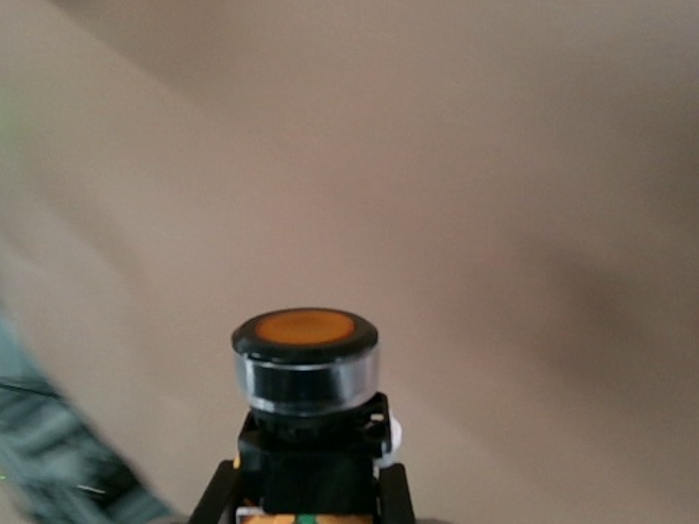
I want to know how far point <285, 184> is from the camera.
16.6 in

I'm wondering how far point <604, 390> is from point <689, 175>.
5.3 in

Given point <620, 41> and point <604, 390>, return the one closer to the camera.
point <620, 41>

